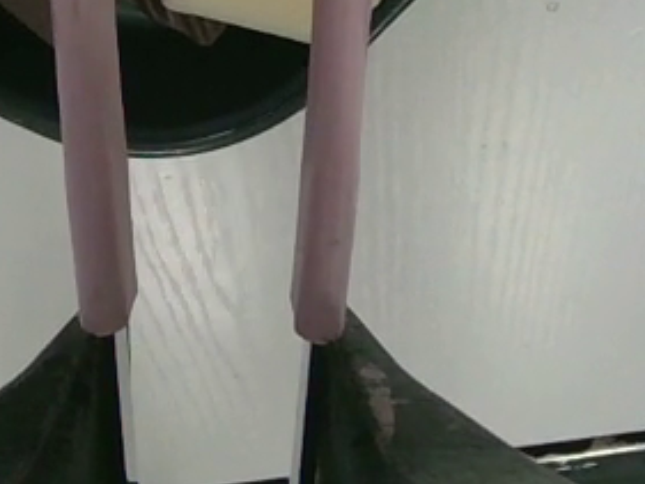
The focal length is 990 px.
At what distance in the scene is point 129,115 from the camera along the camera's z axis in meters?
0.192

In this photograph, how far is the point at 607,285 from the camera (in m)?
0.286

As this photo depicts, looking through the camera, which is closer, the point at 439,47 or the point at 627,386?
the point at 439,47

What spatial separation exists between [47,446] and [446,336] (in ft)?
0.714

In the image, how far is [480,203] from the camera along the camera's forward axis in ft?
0.831

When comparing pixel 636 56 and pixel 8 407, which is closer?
pixel 8 407

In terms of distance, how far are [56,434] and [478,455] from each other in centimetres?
3.7

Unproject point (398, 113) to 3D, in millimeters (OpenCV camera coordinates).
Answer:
(17, -29, 227)

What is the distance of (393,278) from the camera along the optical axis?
0.272m

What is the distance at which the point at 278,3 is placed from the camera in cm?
15.8

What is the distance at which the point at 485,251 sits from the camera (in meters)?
0.268

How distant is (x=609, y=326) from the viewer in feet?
0.991

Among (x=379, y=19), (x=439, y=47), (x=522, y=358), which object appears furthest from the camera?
(x=522, y=358)

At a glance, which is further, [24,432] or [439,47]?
[439,47]

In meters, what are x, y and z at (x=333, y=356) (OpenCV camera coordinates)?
(0.001, 0.013, 0.113)

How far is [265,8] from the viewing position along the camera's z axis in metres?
0.158

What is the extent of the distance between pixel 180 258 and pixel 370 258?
50 mm

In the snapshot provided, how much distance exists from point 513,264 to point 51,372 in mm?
187

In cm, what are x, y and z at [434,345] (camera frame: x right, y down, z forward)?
(3.2, 3.0, 29.9)

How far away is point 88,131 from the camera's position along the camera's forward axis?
0.333ft

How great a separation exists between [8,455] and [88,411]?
0.012 meters

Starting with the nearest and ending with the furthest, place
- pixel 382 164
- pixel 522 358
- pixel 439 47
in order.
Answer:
1. pixel 439 47
2. pixel 382 164
3. pixel 522 358

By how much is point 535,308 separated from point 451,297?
27mm
